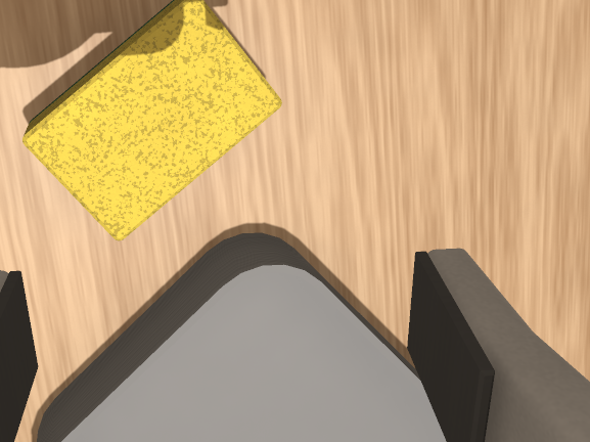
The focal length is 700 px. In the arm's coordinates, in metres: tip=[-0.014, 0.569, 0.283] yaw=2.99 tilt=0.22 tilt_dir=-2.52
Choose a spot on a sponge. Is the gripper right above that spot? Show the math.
Sponge: at (151, 116)
Spot straight below the gripper: (139, 113)
Gap right in the image ≈ 0.005 m
Gap up in the image ≈ -0.002 m
Image right, in the arm's axes = (cos(yaw), sin(yaw)) = (cos(2.99), sin(2.99)) = (-0.989, 0.151)
Image up, in the arm's axes = (-sin(yaw), cos(yaw)) = (-0.151, -0.989)
Move = gap right × image right + gap up × image up = 0.005 × (-0.989, 0.151) + (-0.002) × (-0.151, -0.989) = (-0.005, 0.003) m
New position = tip + move = (-0.014, 0.569) + (-0.005, 0.003) = (-0.019, 0.572) m
Length of the move = √((-0.005)² + 0.003²) = 0.006 m
Lined up (within 0.02 m)? 0.006 < 0.02, so yes
